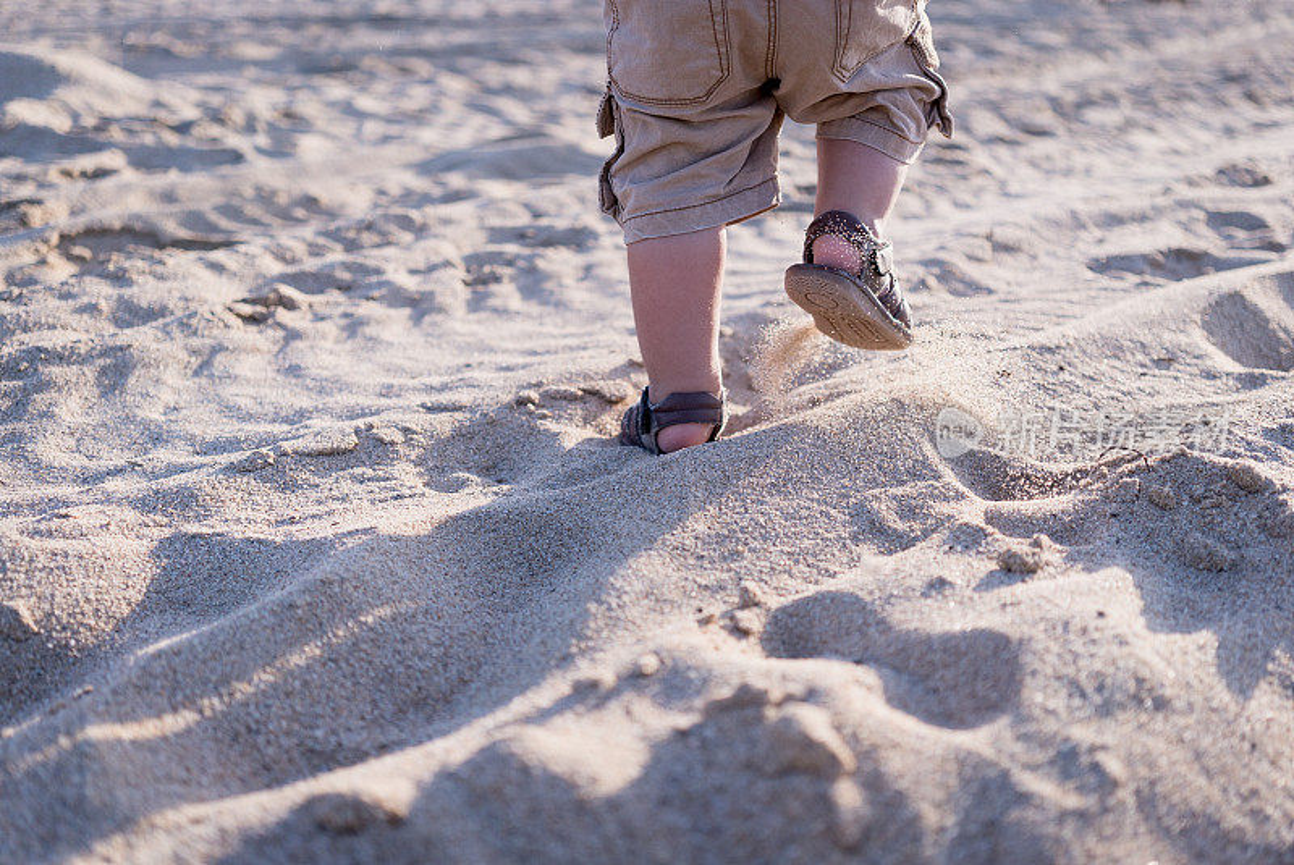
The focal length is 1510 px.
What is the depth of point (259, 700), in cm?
96.0
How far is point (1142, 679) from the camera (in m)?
0.926
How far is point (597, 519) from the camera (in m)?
1.139
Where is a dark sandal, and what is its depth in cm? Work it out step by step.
Pixel: (853, 293)
Endpoints: (811, 223), (892, 350)
Size in pixels = sqrt((892 - 811)^2 + (350 - 223)^2) = 151 px
Actual size ≈ 12.0 cm
Depth = focal length * actual size / size in pixels = 1510 * 12.0 / 151 = 120.0 cm
